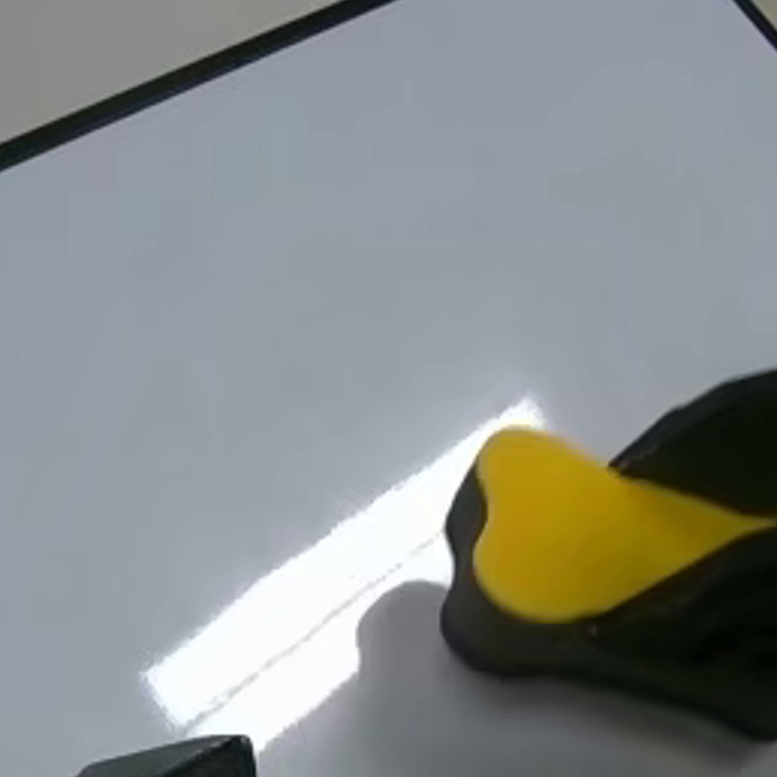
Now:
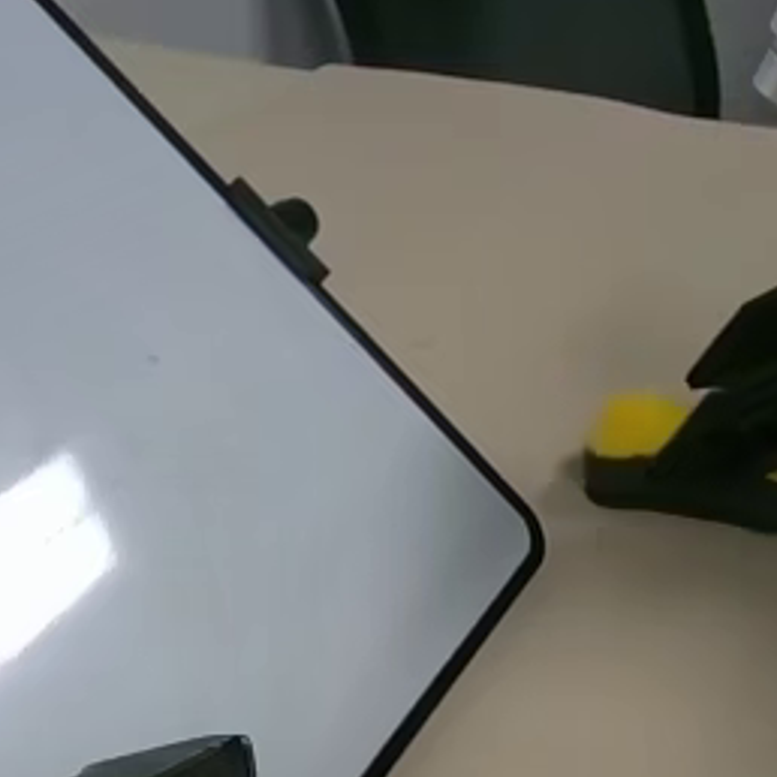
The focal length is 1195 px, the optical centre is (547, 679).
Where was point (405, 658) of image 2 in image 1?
out of view
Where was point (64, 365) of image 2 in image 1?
[678, 270]
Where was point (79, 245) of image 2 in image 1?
[693, 155]
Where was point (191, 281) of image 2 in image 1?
out of view
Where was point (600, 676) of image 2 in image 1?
out of view
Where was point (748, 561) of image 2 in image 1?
out of view
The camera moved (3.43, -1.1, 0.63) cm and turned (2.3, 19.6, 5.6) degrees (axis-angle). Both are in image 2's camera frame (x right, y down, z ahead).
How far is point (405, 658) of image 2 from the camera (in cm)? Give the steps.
In image 1: out of view, so can't triangulate
Depth ≈ 28.2 cm
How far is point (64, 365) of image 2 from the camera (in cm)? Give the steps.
In image 1: (678, 270)
Lens distortion: small
Without the rotation = (678, 270) rotated by (-2.3, -19.6, -5.6) degrees = (226, 322)
Parallax in x = 226 - 64 = 162 px
Pixels from centre = 226 - 547 = -321 px
Depth = (focal length * move right - pixels from centre * move ahead) / parallax = (1195 * 3.43 - (-321) * 0.63) / 162 = (4098.85 - (-202.23)) / 162 = 4301.08 / 162 = 26.5 cm
